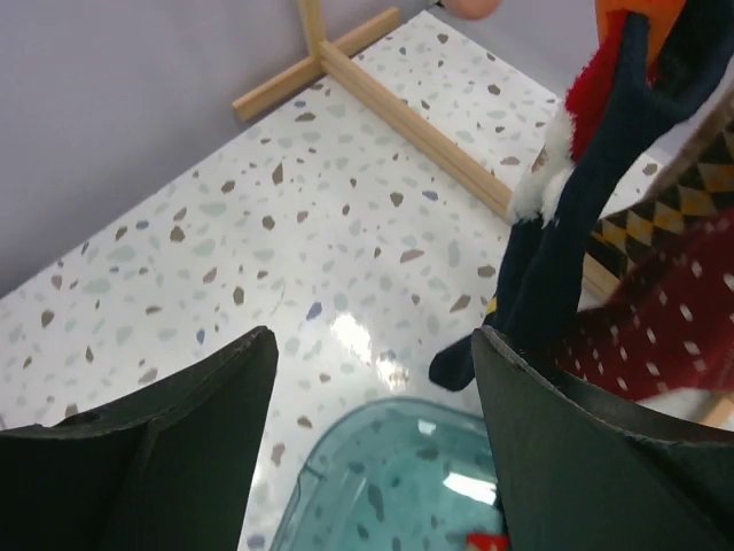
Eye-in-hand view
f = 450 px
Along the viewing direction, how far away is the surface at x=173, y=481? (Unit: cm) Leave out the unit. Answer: 7.6
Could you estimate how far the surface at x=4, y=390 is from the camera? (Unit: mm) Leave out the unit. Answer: 456
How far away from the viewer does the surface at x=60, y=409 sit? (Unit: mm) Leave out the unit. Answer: 444
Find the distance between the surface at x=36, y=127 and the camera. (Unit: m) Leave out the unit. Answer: 0.448
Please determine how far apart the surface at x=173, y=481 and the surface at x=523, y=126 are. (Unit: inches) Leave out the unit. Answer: 21.9
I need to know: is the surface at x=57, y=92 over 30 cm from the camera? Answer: Yes.
